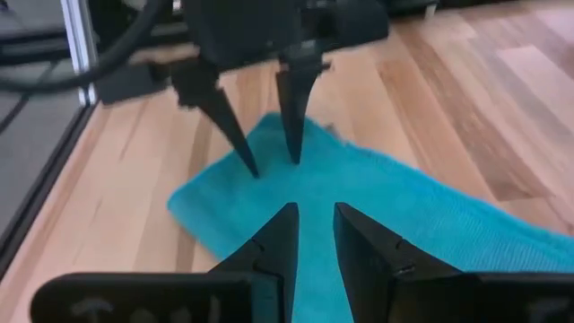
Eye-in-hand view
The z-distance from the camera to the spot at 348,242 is 9 cm.
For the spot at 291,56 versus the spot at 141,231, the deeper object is the spot at 141,231.
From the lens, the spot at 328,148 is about 25 cm away.
